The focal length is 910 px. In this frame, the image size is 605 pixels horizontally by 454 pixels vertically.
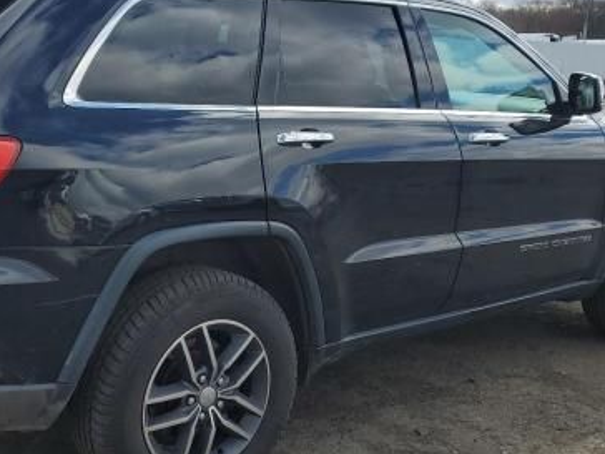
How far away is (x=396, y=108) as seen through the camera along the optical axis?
369cm

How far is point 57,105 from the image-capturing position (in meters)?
2.67

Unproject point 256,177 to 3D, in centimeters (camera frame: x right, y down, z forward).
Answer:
(-16, -17, 309)

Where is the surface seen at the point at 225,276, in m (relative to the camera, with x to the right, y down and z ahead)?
(-0.26, 0.17, 3.09)

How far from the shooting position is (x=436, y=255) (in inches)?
150

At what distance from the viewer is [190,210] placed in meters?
2.91

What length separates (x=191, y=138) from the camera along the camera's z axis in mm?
2936

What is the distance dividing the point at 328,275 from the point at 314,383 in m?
1.14

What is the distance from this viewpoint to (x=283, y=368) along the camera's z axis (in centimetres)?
328

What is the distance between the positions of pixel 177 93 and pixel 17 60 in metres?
0.55

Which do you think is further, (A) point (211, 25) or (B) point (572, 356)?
(B) point (572, 356)

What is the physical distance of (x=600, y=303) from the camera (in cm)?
506

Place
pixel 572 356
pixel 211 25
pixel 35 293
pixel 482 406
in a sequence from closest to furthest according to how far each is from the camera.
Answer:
pixel 35 293
pixel 211 25
pixel 482 406
pixel 572 356

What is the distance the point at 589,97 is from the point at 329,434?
2082mm

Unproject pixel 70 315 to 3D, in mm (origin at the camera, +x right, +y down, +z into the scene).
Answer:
(-694, 264, 2689)

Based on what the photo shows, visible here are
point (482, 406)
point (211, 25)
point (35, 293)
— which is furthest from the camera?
point (482, 406)

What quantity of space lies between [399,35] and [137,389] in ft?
6.14

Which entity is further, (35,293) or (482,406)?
(482,406)

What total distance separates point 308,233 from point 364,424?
108 cm

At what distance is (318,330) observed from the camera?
3.43 m

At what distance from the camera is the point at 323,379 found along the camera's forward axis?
14.5ft

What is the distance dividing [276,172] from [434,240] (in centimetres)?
95

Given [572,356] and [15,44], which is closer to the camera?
[15,44]
